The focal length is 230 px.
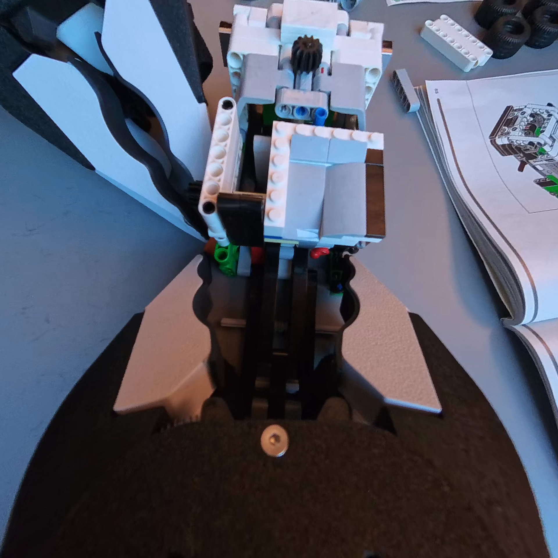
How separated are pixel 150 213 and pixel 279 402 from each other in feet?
0.47

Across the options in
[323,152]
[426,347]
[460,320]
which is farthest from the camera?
[460,320]

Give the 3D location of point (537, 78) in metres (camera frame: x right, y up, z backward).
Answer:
(0.209, 0.162, -0.189)

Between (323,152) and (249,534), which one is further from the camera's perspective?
(323,152)

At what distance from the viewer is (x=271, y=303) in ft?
0.39

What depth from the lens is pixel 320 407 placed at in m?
0.13

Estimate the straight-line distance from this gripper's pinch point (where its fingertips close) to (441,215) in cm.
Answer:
11.9

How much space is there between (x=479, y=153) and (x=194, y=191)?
0.666 ft

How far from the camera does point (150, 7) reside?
0.09 metres

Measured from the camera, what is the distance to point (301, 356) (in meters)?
0.12

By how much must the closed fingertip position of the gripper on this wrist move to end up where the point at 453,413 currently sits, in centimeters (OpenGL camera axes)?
(4.4, -4.8, 9.4)

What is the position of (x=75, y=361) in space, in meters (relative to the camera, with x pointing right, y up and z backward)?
(-0.117, -0.047, -0.135)

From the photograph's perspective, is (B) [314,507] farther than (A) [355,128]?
No

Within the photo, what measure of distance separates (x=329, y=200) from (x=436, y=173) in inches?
5.15

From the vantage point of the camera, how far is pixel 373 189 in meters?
0.10

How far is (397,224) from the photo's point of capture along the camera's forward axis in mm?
161

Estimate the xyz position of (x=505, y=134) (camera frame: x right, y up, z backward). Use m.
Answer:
(0.170, 0.108, -0.176)

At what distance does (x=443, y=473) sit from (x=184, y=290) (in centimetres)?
9.7

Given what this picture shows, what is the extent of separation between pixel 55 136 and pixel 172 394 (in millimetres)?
128

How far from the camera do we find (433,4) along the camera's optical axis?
214 millimetres

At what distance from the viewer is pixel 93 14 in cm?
10.1

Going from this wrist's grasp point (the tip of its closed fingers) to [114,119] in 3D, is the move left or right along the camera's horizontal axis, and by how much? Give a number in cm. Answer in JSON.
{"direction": "left", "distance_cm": 7.7}

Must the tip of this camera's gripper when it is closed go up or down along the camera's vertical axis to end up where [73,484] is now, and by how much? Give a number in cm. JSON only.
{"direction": "down", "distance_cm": 5.6}

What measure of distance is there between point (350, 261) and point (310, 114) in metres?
0.07

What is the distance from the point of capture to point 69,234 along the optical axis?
0.15 metres

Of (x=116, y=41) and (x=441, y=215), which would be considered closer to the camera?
(x=116, y=41)

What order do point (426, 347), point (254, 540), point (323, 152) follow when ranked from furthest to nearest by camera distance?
1. point (323, 152)
2. point (426, 347)
3. point (254, 540)
